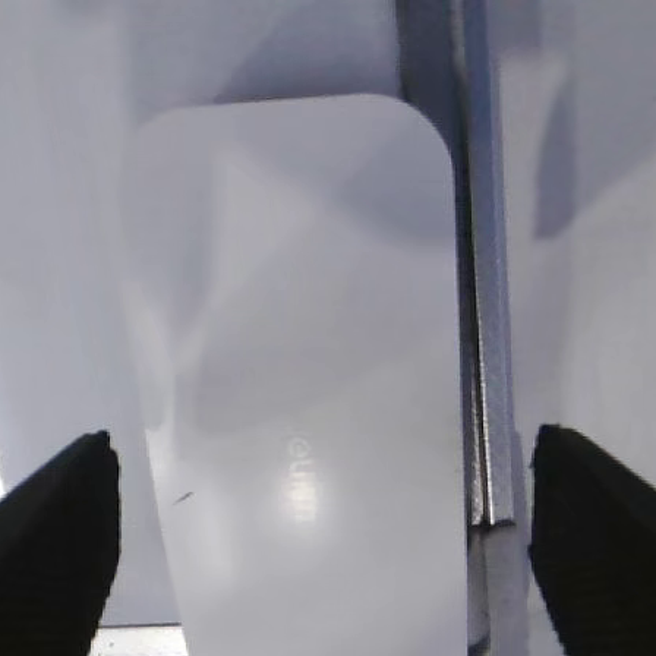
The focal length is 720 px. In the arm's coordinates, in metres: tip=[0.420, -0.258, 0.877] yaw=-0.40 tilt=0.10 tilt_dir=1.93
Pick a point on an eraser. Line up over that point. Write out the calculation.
Eraser: pixel (296, 394)
Spot straight below the gripper: (325, 429)
Offset right in the image ≈ -0.005 m
Offset up in the image ≈ 0.008 m
Image right, in the arm's axes = (cos(yaw), sin(yaw)) = (cos(-0.40), sin(-0.40)) = (0.921, -0.389)
Image up, in the arm's axes = (-sin(yaw), cos(yaw)) = (0.389, 0.921)
Move = offset right * image right + offset up * image up = -0.005 * (0.921, -0.389) + 0.008 * (0.389, 0.921) = (-0.001, 0.009) m
New position = tip + move = (0.420, -0.258) + (-0.001, 0.009) = (0.419, -0.249) m
Length of the move = sqrt((-0.001)^2 + 0.009^2) = 0.009 m
Lined up already (within 0.02 m)? 0.009 < 0.02, so yes
